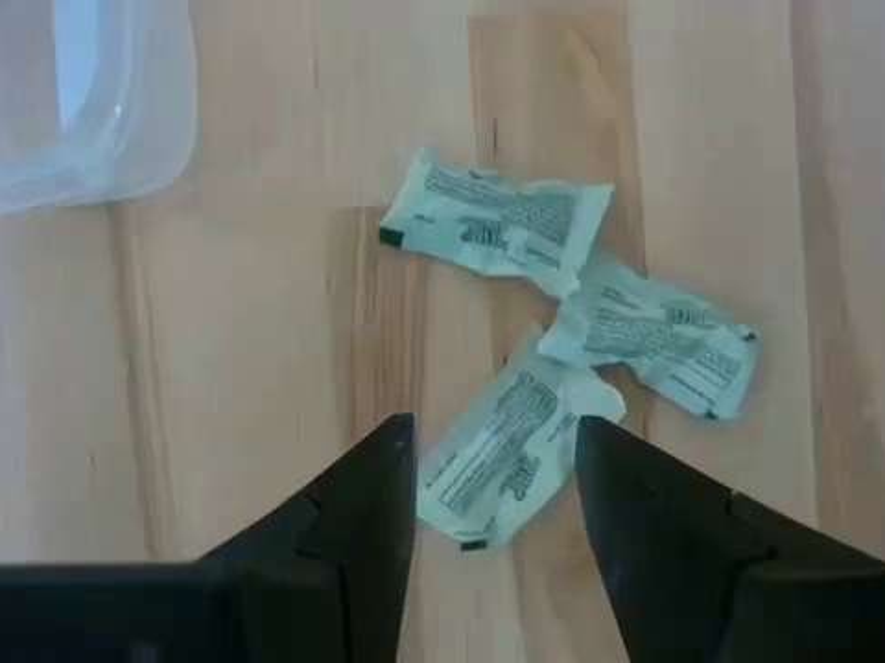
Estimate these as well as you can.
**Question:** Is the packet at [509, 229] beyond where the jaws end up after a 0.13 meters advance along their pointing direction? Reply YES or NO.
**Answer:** NO

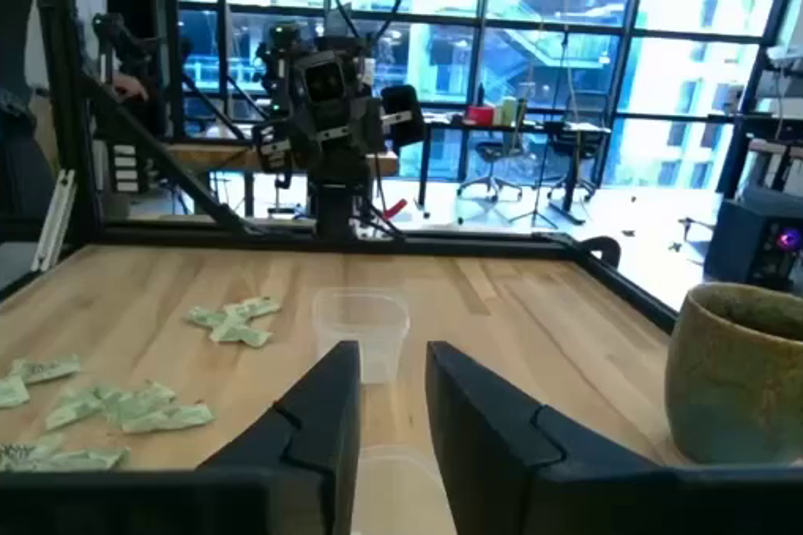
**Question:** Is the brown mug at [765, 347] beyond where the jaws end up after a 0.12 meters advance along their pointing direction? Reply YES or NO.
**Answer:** YES

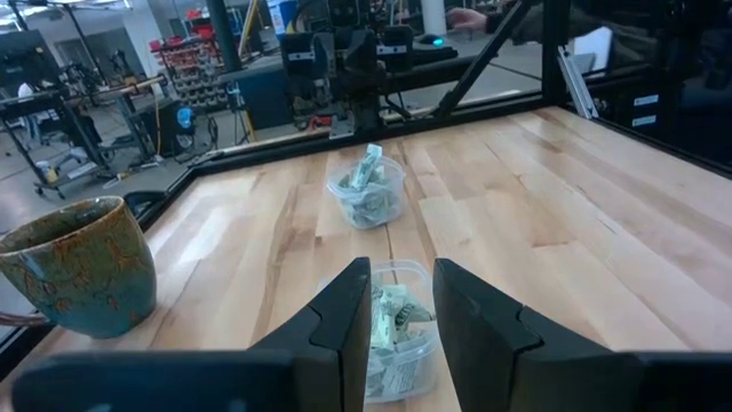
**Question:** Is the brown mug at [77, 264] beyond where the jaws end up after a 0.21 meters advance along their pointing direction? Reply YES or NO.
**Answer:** NO

